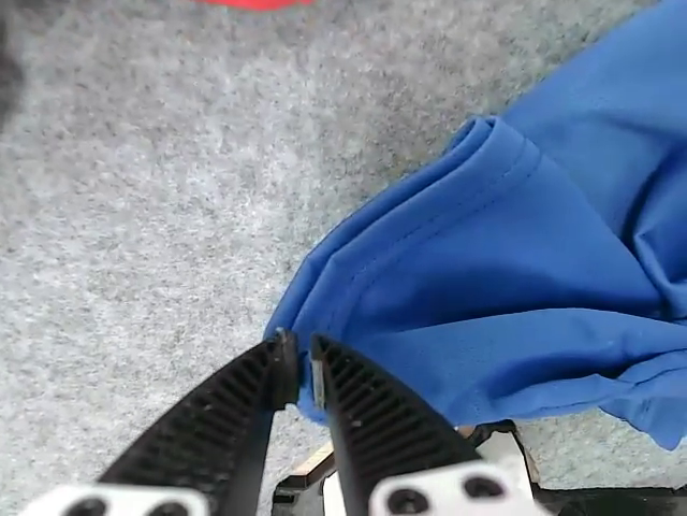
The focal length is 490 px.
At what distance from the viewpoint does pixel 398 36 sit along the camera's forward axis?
5.68 inches

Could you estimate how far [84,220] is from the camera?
16.8 cm

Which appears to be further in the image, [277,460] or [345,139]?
[277,460]

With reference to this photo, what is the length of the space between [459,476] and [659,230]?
13.4cm

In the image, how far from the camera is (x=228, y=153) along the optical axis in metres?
0.159

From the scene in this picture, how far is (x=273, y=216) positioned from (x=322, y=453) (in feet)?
0.433

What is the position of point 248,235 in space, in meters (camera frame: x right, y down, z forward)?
(-0.030, -0.006, 0.175)

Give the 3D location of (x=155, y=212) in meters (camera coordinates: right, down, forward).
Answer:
(-0.061, -0.014, 0.168)

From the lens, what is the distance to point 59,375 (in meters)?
0.203

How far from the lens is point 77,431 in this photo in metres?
0.221

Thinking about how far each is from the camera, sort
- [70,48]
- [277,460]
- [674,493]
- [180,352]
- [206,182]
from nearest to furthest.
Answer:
1. [70,48]
2. [206,182]
3. [180,352]
4. [277,460]
5. [674,493]

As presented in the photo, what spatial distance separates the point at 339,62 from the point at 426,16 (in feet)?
0.092

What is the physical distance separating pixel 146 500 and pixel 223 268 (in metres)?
0.115

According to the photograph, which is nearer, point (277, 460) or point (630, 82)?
point (630, 82)

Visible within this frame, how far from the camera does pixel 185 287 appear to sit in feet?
0.606

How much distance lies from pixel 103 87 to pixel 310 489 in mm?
208

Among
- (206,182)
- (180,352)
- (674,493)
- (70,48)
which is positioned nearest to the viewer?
(70,48)

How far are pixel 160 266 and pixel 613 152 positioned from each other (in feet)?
0.514

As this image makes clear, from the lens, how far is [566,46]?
0.491 feet

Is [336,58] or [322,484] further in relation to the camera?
[322,484]

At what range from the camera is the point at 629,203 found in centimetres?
16.3

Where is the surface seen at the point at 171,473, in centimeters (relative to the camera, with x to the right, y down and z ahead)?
(-2.6, 3.6, 8.0)

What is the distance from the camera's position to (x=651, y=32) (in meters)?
0.140
